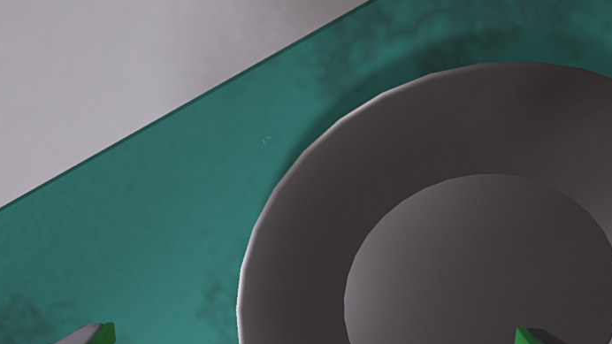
From the wrist cam's point of view, where is point (x=189, y=147) relative to the gripper's aim, horizontally and vertically (cm)?
left 6.0, up 3.0
From the wrist cam's point of view, where is point (x=608, y=92) relative to the gripper's aim, horizontally and vertically (cm)?
right 11.7, up 5.7
For alignment with the plate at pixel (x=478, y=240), would you move the gripper left or right?
right
Tell me the along-axis distance from the gripper's tips to the plate. Give it in cm.
9.8
sideways offset point (x=217, y=292) vs gripper
Give it in cm.
left 5.1
How far away along the pointing direction is point (x=608, y=92) from the gripper fingertips (cm)?
8.1
